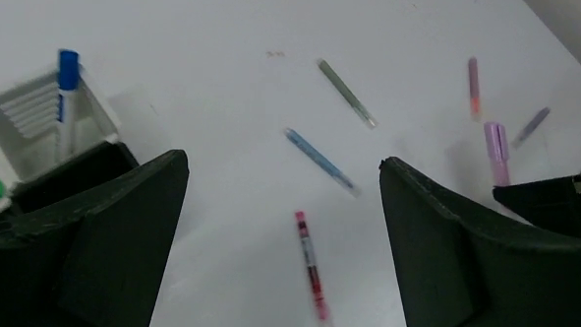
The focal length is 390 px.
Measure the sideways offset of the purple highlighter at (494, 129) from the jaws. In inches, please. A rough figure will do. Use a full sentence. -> Taken left-right from the claw, the purple highlighter at (494, 129) is located 9 in to the right.
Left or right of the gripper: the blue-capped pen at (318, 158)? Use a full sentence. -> Aligning the TCP with the blue-capped pen at (318, 158) requires a shift to the right.
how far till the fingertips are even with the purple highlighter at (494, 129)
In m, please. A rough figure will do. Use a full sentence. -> Ignoring sideways offset, the purple highlighter at (494, 129) is ahead of the fingertips along the approach axis by 0.18 m.
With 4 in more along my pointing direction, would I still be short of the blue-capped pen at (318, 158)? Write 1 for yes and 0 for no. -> 1
